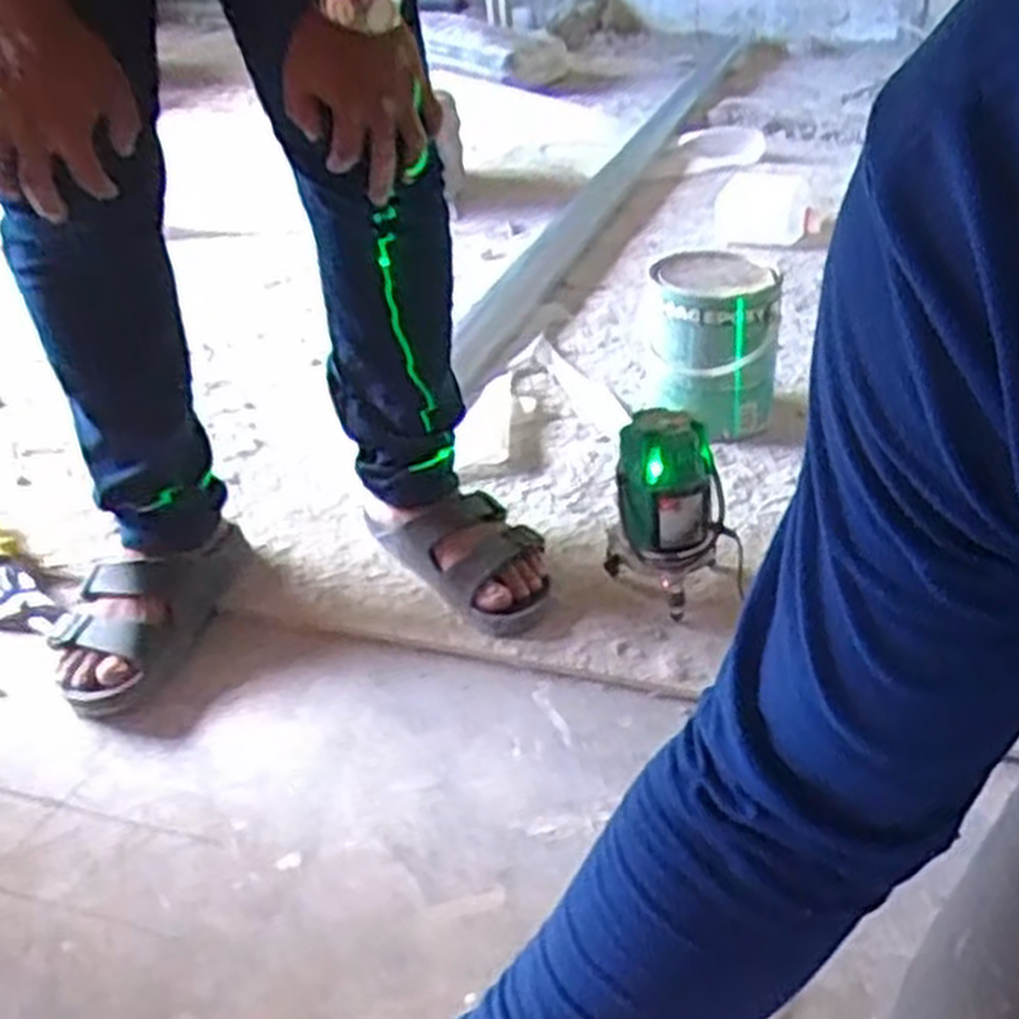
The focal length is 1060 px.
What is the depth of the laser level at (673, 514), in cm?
100.8
